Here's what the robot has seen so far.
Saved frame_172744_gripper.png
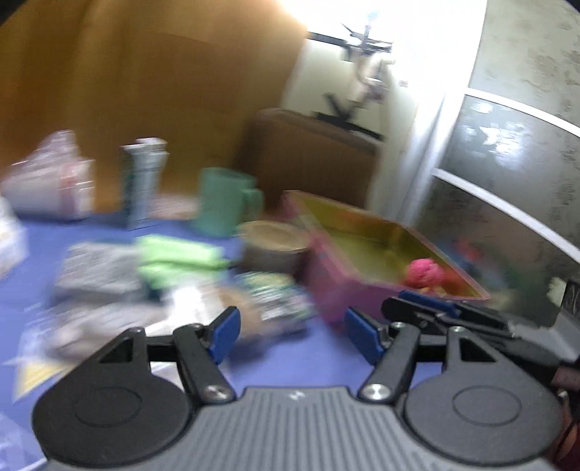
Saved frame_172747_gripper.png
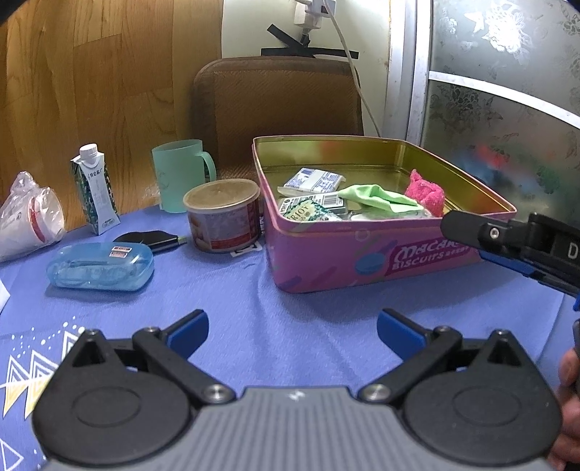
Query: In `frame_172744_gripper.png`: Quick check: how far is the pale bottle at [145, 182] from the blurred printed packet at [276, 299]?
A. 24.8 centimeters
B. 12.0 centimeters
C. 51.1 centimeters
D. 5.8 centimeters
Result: A
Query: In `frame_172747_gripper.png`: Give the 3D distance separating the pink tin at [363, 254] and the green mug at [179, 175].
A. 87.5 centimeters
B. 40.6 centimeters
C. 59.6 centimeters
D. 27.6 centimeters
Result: D
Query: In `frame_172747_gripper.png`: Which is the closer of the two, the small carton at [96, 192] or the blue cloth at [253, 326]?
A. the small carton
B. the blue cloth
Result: B
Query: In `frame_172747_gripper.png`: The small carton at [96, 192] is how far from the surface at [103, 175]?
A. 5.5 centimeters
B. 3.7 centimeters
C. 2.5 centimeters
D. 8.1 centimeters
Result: C
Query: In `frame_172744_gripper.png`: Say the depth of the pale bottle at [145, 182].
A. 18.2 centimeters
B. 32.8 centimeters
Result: B
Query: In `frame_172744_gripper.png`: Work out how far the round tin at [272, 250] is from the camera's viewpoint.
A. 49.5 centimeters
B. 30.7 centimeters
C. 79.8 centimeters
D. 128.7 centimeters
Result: B
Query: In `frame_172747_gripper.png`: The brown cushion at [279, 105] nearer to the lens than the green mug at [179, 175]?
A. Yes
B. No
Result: B
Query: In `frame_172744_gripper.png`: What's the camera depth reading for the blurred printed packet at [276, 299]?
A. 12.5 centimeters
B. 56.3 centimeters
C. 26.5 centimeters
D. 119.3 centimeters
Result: C
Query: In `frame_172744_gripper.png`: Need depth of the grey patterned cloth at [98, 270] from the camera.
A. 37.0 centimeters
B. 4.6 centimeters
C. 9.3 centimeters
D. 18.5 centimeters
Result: D
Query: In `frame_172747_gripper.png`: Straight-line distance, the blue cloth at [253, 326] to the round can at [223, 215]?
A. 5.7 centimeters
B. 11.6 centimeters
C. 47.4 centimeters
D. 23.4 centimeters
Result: B
